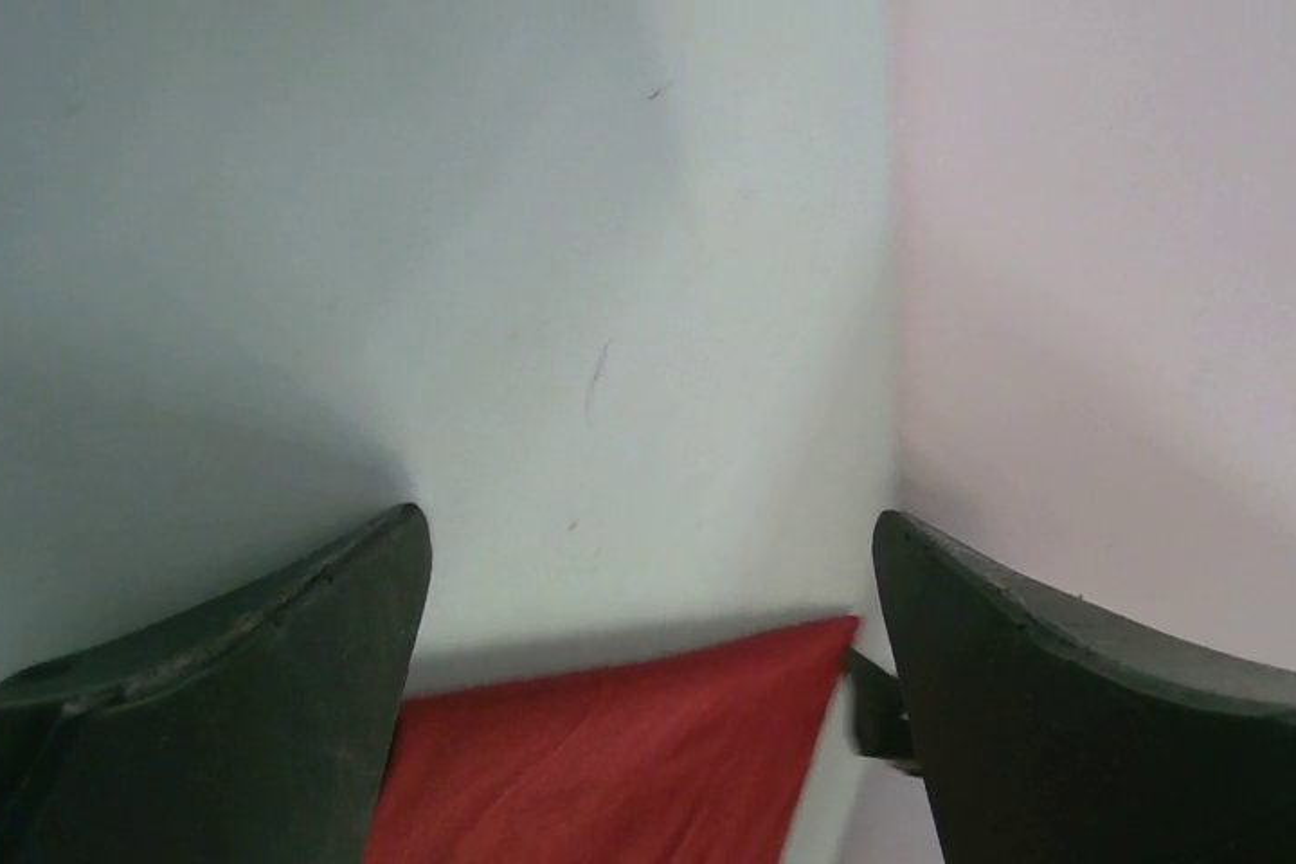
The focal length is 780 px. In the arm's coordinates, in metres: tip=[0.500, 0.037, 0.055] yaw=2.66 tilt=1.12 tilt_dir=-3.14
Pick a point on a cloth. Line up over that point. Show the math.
Cloth: at (632, 764)
Spot straight below the gripper: (483, 480)
Error right in the image ≈ 0.057 m
Error up in the image ≈ -0.141 m
Image right, in the arm's axes = (cos(yaw), sin(yaw)) = (cos(2.66), sin(2.66)) = (-0.886, 0.463)
Image up, in the arm's axes = (-sin(yaw), cos(yaw)) = (-0.463, -0.886)
Move = error right × image right + error up × image up = 0.057 × (-0.886, 0.463) + (-0.141) × (-0.463, -0.886) = (0.015, 0.151) m
Goal = tip + move = (0.500, 0.037) + (0.015, 0.151) = (0.515, 0.188) m
Length of the move = √(0.015² + 0.151²) = 0.152 m
Lined up already (within 0.02 m)? 0.152 ≥ 0.02, so no
